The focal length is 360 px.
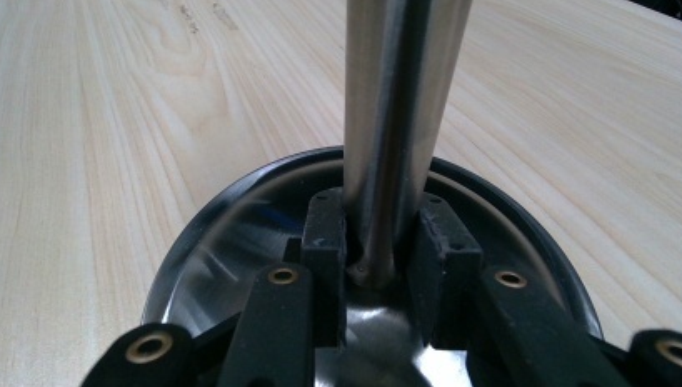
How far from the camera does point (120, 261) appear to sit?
0.132 metres

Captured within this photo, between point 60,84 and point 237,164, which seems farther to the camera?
point 60,84

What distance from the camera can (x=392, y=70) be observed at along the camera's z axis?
0.048 metres

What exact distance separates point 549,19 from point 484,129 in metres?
0.160

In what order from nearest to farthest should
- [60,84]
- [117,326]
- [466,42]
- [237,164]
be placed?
[117,326] → [237,164] → [60,84] → [466,42]

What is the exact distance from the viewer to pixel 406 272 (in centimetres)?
9.4

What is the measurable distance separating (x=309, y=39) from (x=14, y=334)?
21.8 cm

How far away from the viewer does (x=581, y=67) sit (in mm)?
228

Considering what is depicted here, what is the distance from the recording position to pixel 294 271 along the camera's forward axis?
7.0 cm

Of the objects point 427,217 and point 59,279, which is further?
point 59,279

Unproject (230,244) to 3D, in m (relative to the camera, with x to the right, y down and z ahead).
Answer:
(-0.035, 0.016, 0.116)

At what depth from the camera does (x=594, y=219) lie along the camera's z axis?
0.148m

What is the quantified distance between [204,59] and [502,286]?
0.225 metres

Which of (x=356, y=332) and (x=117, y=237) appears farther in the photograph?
(x=117, y=237)

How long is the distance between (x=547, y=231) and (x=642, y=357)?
0.322ft

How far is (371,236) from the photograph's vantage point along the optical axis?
0.079 m

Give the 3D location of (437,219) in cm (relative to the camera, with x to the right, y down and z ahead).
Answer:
(2.2, 0.6, 8.2)

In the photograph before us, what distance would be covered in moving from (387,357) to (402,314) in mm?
11

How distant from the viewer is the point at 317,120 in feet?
0.616

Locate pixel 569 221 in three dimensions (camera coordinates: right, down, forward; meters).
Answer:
(0.093, 0.011, 0.147)

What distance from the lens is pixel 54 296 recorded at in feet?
0.403

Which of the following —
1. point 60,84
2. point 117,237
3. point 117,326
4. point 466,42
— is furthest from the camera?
point 466,42

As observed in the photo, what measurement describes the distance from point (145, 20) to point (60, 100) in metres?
0.103
